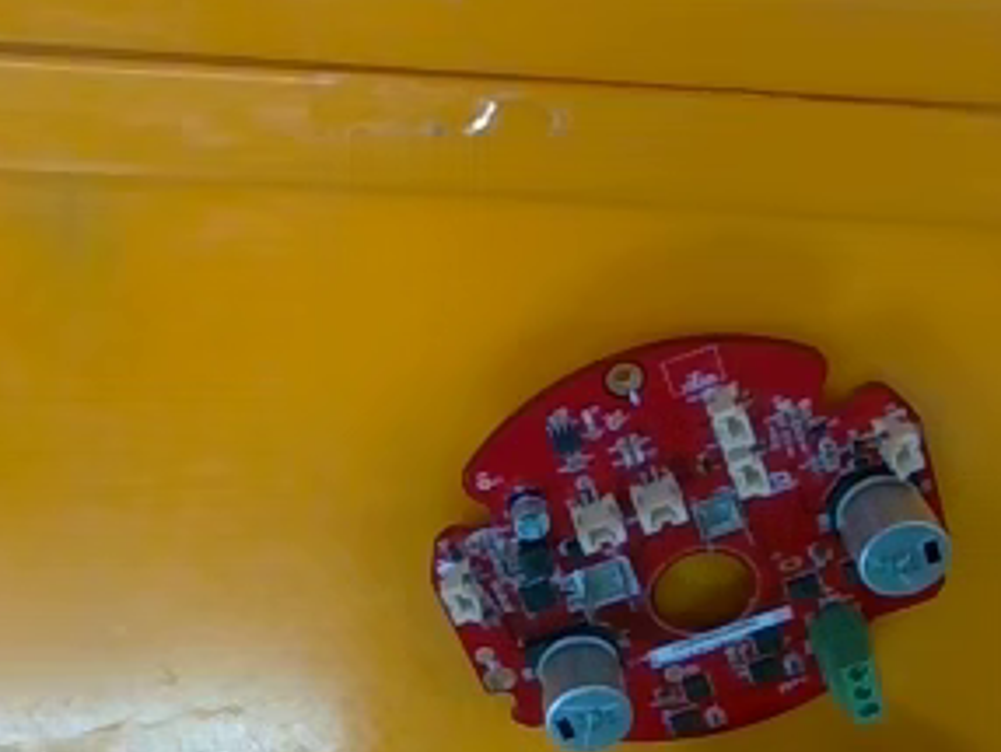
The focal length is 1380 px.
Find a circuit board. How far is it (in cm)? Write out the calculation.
Location: (603, 494)
Opposite edges: (441, 599), (934, 476)
Size in pixels = √((934 - 441)² + (599 - 476)²) = 508 px
True size ≈ 9.1 cm
Depth = focal length × true size / size in pixels = 1380 × 9.1 / 508 = 24.7 cm
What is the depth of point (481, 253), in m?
0.240
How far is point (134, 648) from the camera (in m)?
0.269
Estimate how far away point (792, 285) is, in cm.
24.2
